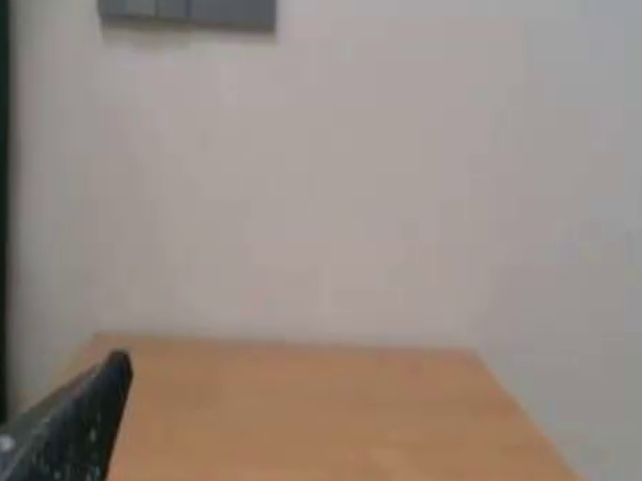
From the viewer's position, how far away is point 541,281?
746 mm

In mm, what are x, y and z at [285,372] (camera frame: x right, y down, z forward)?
(-31, 90, 620)

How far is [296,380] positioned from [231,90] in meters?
0.24

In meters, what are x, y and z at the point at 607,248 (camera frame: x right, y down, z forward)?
(0.320, 0.007, 0.747)

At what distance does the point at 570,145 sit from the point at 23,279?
585mm

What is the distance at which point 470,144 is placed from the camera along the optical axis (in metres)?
0.73

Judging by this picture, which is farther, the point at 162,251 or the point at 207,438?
the point at 162,251

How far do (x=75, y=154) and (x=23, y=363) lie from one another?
0.17m

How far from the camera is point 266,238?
72.2 cm

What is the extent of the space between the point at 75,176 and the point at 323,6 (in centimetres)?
28.1

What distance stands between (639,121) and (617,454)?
0.29 meters

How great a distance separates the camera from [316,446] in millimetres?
483

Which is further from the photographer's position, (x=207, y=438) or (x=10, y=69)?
(x=10, y=69)

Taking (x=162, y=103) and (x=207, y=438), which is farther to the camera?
(x=162, y=103)

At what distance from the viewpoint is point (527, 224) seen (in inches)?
29.06

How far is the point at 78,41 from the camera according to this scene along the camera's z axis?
0.69 m

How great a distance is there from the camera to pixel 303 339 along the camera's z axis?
732 mm

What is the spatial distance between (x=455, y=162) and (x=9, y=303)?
477 millimetres

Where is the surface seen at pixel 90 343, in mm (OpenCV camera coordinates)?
(-232, 79, 699)

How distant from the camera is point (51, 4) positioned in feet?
2.26

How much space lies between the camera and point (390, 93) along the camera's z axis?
28.15 inches
